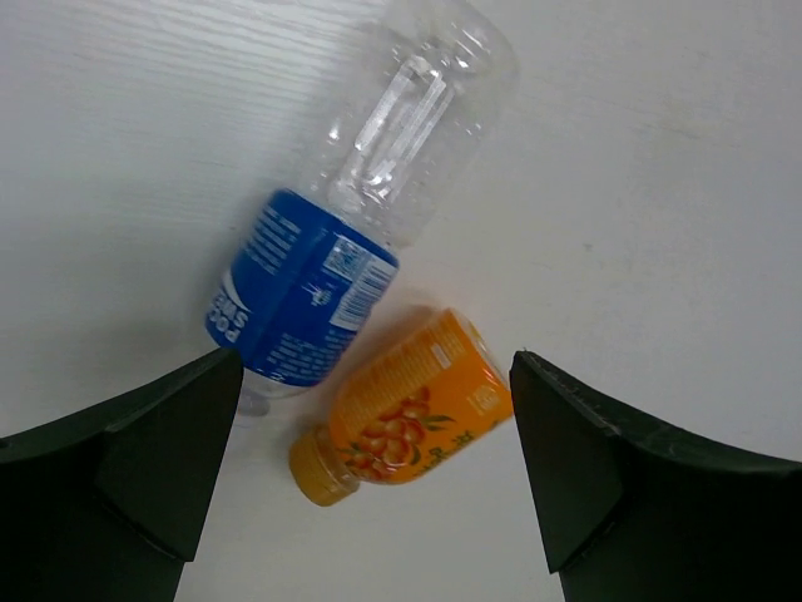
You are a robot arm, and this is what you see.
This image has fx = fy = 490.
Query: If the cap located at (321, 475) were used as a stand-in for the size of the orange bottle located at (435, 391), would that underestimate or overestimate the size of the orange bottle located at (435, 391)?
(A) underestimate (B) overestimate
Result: A
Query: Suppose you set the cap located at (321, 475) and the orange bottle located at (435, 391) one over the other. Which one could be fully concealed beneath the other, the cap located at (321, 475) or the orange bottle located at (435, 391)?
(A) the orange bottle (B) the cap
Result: B
